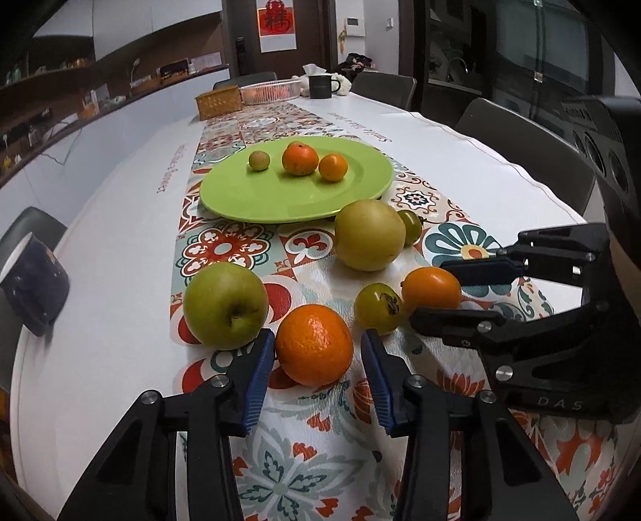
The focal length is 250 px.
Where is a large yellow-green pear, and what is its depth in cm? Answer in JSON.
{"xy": [369, 235], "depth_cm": 14.4}
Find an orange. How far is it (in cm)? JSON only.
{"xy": [314, 344], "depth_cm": 10.3}
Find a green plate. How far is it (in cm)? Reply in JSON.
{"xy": [248, 197], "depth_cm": 24.1}
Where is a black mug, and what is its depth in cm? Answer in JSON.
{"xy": [322, 86], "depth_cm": 70.3}
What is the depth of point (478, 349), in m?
0.09
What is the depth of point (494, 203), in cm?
24.0
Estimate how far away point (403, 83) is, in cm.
60.9
